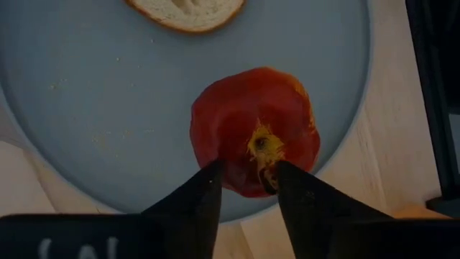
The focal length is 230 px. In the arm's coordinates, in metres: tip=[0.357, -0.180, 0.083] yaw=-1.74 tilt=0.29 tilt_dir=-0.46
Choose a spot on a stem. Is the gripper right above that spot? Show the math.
Stem: at (265, 173)
Going straight down, the gripper lands at: (251, 170)
Offset right in the image ~ 0.007 m
Offset up in the image ~ -0.002 m
Image right, in the arm's axes = (cos(yaw), sin(yaw)) = (cos(-1.74), sin(-1.74)) = (-0.168, -0.986)
Image up, in the arm's axes = (-sin(yaw), cos(yaw)) = (0.986, -0.168)
Move = offset right * image right + offset up * image up = 0.007 * (-0.168, -0.986) + (-0.002) * (0.986, -0.168) = (-0.003, -0.007) m
Goal = tip + move = (0.357, -0.180) + (-0.003, -0.007) = (0.354, -0.187) m
Length of the move = sqrt((-0.003)**2 + (-0.007)**2) = 0.008 m
Lined up (within 0.02 m)? 0.008 < 0.02, so yes
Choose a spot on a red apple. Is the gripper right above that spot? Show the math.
Red apple: at (251, 129)
Going straight down, the gripper lands at: (251, 170)
Offset right in the image ~ 0.000 m
Offset up in the image ~ 0.020 m
Image right, in the arm's axes = (cos(yaw), sin(yaw)) = (cos(-1.74), sin(-1.74)) = (-0.168, -0.986)
Image up, in the arm's axes = (-sin(yaw), cos(yaw)) = (0.986, -0.168)
Move = offset right * image right + offset up * image up = 0.000 * (-0.168, -0.986) + 0.020 * (0.986, -0.168) = (0.020, -0.003) m
Goal = tip + move = (0.357, -0.180) + (0.020, -0.003) = (0.377, -0.183) m
Length of the move = sqrt(0.020**2 + (-0.003)**2) = 0.02022 m
Lined up (within 0.02 m)? 0.02022 >= 0.02, so no
